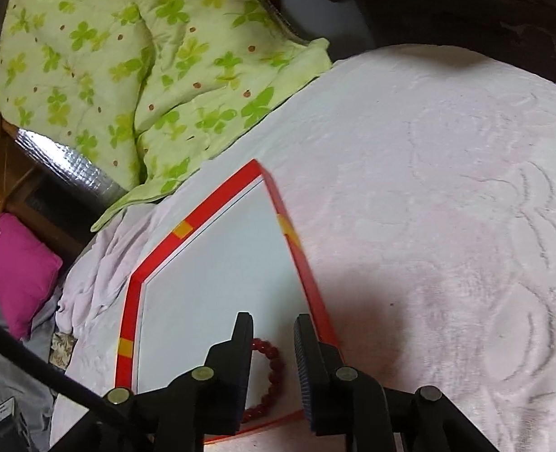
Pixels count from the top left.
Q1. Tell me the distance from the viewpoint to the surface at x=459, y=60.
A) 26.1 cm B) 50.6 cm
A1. A)

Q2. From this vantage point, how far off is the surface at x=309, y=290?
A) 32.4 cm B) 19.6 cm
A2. B)

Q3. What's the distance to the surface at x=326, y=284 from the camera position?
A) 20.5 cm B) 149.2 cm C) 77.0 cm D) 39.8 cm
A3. A)

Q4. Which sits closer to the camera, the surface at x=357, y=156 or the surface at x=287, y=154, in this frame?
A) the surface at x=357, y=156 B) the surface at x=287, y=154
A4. A)

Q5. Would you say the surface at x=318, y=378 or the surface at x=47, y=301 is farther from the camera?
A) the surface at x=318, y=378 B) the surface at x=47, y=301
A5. B)

